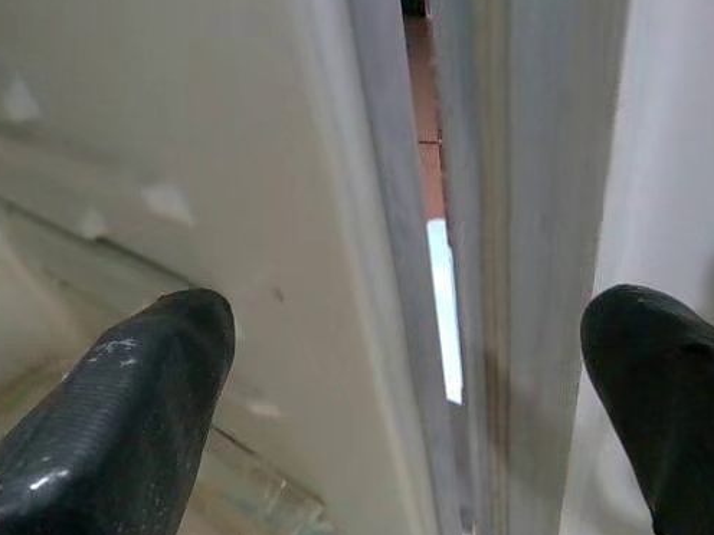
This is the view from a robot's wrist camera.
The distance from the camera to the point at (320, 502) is 0.283 metres.
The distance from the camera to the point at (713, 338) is 0.075 metres.
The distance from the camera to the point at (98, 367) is 0.068 metres.
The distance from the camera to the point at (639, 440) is 0.082 metres.
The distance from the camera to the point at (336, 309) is 0.177 metres.
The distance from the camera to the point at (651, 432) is 0.079 metres.
